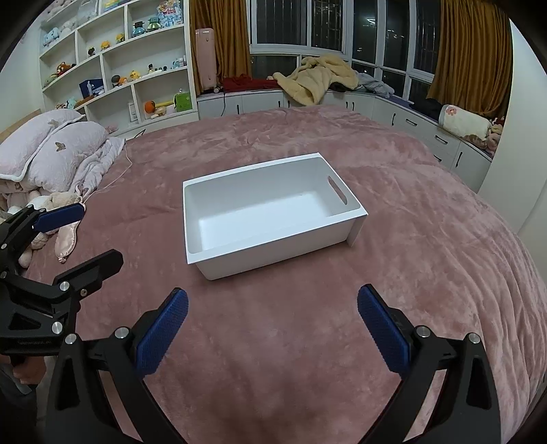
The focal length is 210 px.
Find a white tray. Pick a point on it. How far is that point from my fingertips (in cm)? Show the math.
Where the fingertips would meet: pixel (275, 284), depth ≈ 12.9 cm
White tray: pixel (239, 259), depth ≈ 31.9 cm
Ahead = object depth - fingertip depth = 31.9 - 12.9 = 19.0 cm
Right of the fingertips ≈ -5.5 cm
Down from the fingertips ≈ 1.4 cm
Straight-line distance = √(ahead² + right² + down²) = √(19.0² + (-5.5)² + 1.4²) = 19.8 cm
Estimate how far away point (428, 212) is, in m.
0.46
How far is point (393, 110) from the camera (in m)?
1.58
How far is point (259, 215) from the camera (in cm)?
44.9
